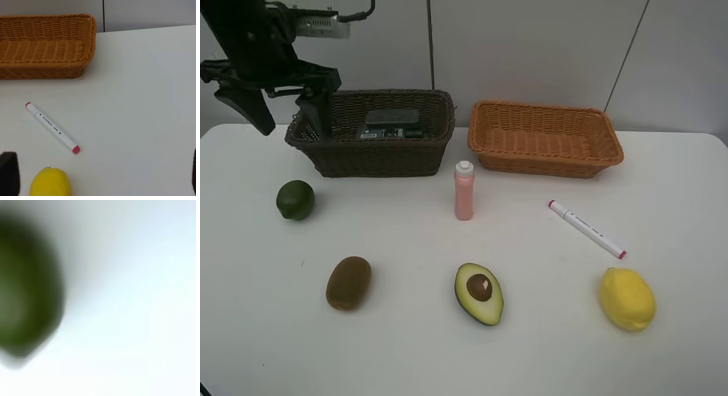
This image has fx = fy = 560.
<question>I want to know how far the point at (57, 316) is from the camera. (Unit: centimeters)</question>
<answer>26.6 centimetres</answer>
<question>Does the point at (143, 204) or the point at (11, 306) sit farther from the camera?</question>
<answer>the point at (143, 204)</answer>
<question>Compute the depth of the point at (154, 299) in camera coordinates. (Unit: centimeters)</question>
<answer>30.7 centimetres</answer>
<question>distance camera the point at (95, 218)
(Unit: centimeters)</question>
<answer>29.6 centimetres</answer>
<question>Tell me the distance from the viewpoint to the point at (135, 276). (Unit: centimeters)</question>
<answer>30.4 centimetres</answer>
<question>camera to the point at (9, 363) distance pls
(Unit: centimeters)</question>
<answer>32.3 centimetres</answer>
